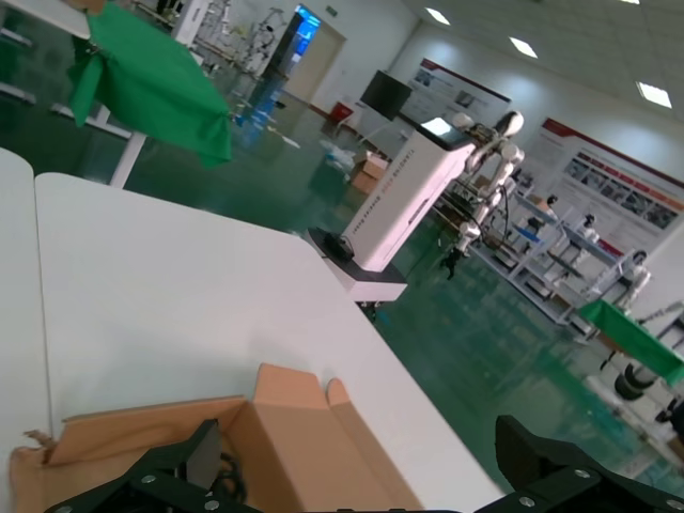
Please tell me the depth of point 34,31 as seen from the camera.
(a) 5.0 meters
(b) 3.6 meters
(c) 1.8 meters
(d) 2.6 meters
b
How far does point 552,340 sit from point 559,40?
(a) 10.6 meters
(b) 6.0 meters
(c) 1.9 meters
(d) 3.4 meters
d
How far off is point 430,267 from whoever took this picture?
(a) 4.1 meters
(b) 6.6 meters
a
